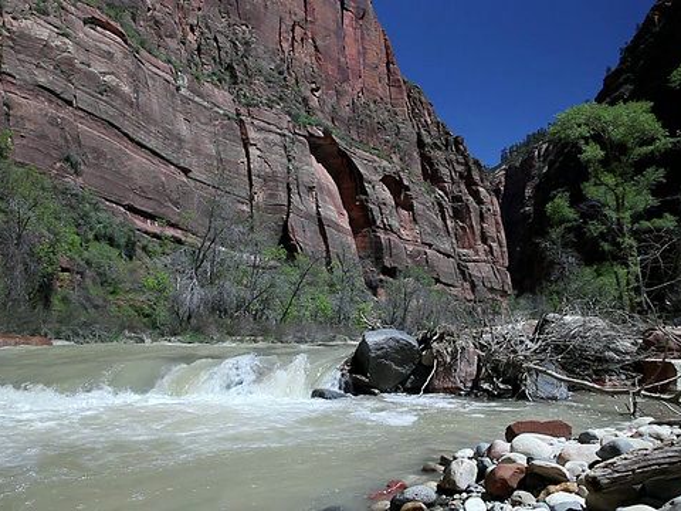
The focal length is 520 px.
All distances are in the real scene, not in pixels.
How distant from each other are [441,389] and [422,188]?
2066 inches

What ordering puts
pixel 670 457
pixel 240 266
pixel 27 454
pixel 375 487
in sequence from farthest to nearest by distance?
pixel 240 266 → pixel 27 454 → pixel 375 487 → pixel 670 457

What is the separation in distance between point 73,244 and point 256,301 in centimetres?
846

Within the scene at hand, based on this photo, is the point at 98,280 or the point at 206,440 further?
the point at 98,280

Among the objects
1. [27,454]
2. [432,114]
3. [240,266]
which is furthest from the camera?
[432,114]

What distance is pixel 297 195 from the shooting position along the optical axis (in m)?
43.2

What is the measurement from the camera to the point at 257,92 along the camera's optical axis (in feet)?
150

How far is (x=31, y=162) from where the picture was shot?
2474 cm

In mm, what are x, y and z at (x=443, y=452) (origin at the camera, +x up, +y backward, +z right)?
(-1934, -5150, 1011)

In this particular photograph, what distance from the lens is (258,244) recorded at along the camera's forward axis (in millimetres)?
33886

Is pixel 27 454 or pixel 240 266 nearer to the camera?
pixel 27 454

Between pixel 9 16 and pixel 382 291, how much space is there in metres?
33.8

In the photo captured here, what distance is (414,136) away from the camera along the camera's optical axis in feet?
212

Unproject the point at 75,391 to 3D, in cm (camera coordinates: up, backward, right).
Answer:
(-231, -880, -450)

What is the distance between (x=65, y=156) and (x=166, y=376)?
2095 cm

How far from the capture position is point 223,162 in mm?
39017

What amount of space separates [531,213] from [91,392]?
243ft

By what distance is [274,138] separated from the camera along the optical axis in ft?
144

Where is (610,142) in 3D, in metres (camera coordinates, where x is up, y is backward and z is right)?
(3.60, -16.79, 8.62)

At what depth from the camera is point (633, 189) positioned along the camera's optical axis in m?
16.2

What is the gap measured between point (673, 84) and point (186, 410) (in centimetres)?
1404

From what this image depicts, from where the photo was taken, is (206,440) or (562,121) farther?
(562,121)

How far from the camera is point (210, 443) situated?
18.6 ft
